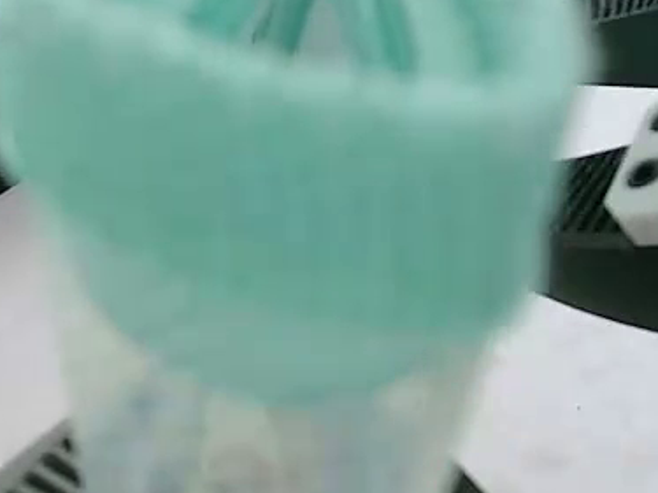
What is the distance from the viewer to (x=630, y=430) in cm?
25.4

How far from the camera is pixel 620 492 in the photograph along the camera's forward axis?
240 mm

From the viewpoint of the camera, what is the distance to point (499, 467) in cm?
25.9

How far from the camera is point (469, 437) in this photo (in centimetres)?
26.9
